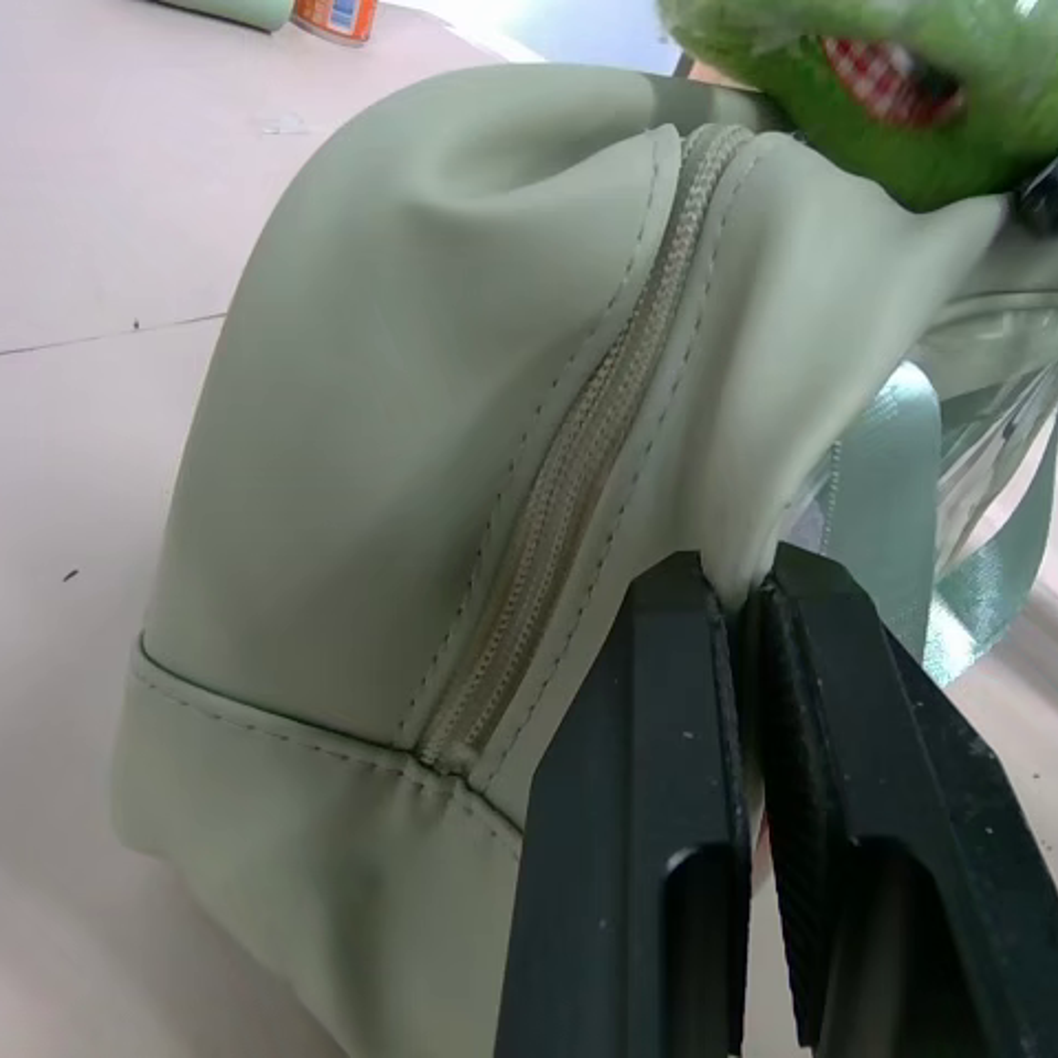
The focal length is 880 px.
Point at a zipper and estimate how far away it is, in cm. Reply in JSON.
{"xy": [549, 530], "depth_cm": 10.9}
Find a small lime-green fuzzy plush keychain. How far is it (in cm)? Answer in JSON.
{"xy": [942, 100], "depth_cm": 12.8}
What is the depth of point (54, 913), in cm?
13.9
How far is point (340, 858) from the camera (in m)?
0.119
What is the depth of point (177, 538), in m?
0.115
